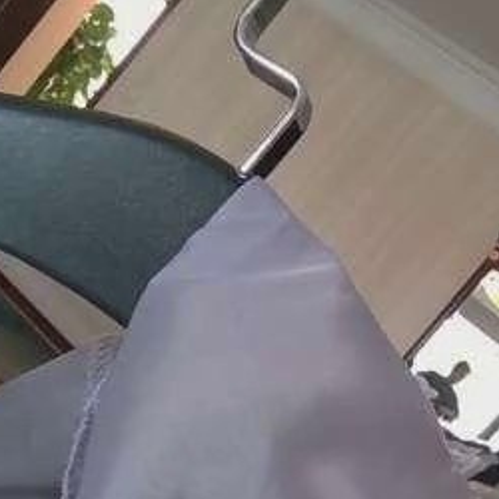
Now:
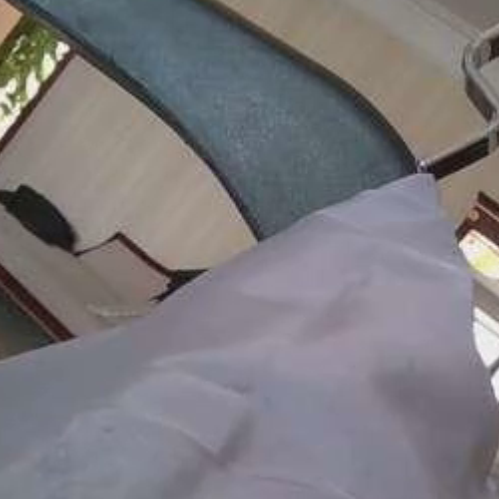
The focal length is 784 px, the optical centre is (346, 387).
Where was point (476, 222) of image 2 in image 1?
[496, 262]
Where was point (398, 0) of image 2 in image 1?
[422, 44]
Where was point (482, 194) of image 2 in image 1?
out of view
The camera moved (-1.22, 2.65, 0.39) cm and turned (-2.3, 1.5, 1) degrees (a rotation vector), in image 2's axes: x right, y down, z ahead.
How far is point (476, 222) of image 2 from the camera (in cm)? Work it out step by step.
Same point in image 1: (496, 262)
Lens distortion: small
With the camera's turn undone = (496, 262) rotated by (2.3, -1.5, -1) degrees = (473, 228)
Parallax in y = 228 − 222 = 6 px, too small to triangulate
Depth ≈ 366.2 cm
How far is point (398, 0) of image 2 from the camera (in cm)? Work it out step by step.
Same point in image 1: (422, 44)
Lens distortion: small
With the camera's turn undone = (422, 44) rotated by (2.3, -1.5, -1) degrees = (396, 5)
Parallax in y = 5 − 0 = 5 px, too small to triangulate
Depth ≈ 392.0 cm
